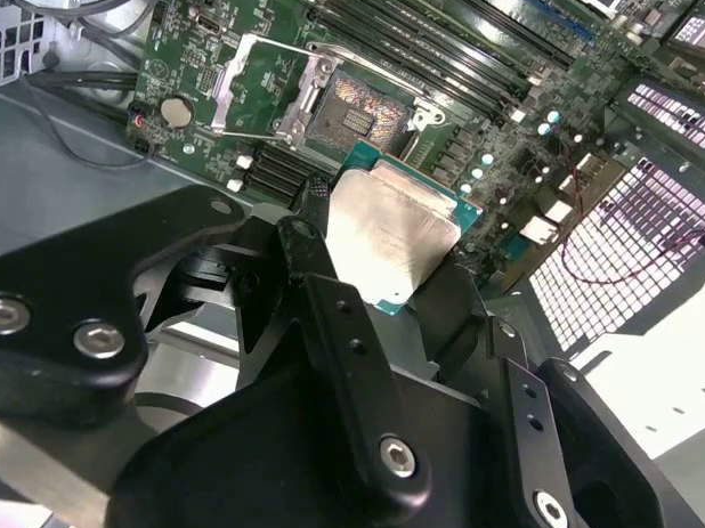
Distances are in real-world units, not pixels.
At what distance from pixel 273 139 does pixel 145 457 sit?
0.284 m

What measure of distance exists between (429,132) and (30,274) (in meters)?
0.282

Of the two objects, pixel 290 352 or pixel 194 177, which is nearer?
pixel 290 352

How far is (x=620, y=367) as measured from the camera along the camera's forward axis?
253mm

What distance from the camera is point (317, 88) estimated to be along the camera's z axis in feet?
0.956

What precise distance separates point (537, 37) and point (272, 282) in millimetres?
257

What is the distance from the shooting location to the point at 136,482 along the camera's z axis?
54 millimetres

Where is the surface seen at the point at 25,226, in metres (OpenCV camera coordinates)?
(-0.162, -0.019, 0.222)

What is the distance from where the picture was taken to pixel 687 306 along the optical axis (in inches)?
8.48

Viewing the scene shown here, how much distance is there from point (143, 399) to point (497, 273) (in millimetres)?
303

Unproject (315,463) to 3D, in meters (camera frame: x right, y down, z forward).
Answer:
(-0.005, 0.028, 0.064)

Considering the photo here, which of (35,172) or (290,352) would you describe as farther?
(35,172)

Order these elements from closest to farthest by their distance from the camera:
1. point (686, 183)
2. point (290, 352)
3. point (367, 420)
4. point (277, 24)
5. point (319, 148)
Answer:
point (367, 420) < point (290, 352) < point (686, 183) < point (277, 24) < point (319, 148)

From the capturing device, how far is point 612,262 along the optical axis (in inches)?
10.67

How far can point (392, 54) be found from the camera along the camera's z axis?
0.924 feet

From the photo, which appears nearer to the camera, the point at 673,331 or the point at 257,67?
the point at 673,331

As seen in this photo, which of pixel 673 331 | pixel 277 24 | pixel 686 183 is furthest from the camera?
pixel 277 24

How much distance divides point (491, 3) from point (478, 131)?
0.258ft

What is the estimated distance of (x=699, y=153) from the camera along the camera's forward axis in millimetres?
224

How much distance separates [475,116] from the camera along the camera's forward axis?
0.306 meters

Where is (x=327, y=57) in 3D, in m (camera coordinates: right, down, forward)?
(-0.015, -0.129, 0.280)

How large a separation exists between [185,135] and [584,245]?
284 mm

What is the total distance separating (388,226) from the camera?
0.140 m
